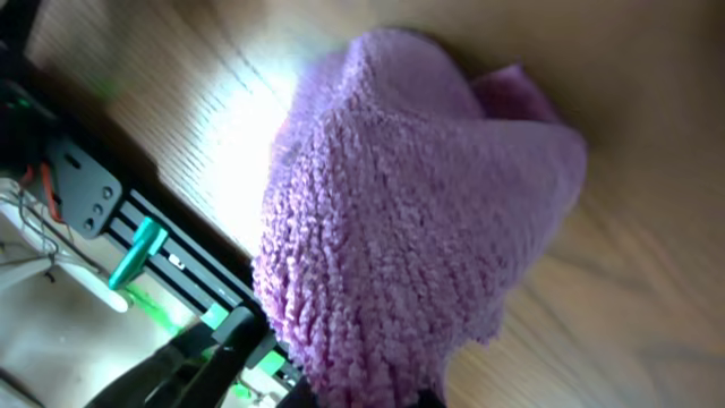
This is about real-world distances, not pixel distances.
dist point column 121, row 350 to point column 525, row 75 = 72.2 inches
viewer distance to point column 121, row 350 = 59.9 inches
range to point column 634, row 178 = 9.5 inches
